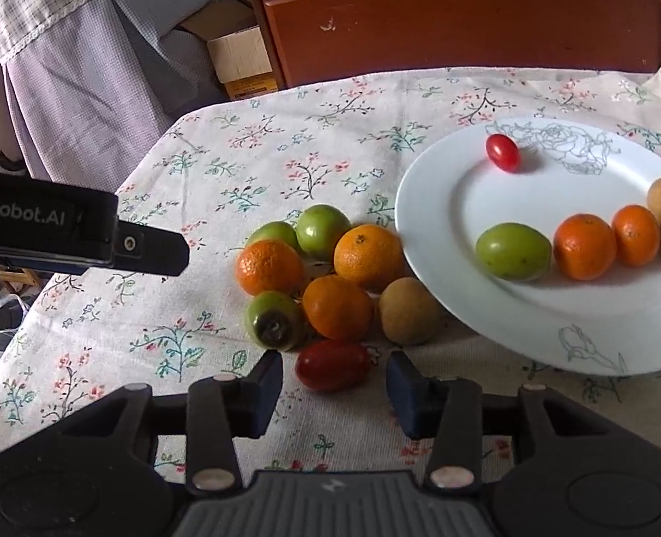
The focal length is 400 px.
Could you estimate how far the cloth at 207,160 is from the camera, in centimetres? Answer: Approx. 35.0 centimetres.
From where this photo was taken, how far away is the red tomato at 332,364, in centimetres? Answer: Approx. 16.3 centimetres.
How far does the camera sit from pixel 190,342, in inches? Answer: Approx. 8.1 inches.
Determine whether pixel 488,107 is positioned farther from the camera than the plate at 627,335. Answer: Yes.
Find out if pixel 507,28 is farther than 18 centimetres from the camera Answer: Yes.
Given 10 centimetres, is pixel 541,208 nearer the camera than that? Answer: No.
